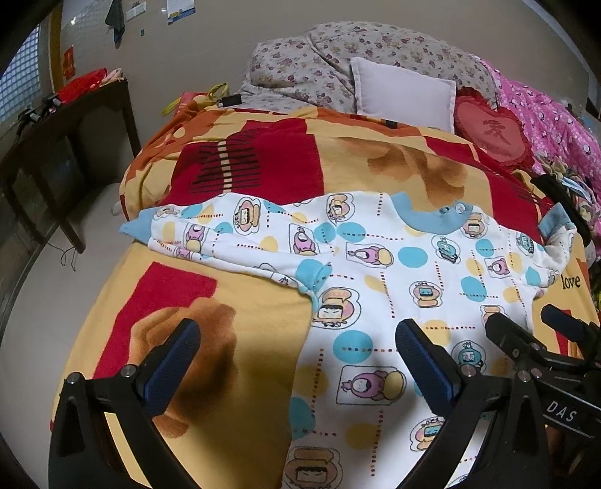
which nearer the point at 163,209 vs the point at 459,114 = the point at 163,209
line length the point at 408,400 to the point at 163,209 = 30 cm
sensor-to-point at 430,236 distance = 22 cm
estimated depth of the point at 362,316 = 16 cm
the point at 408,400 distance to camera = 12 cm
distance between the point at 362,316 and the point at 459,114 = 90 cm
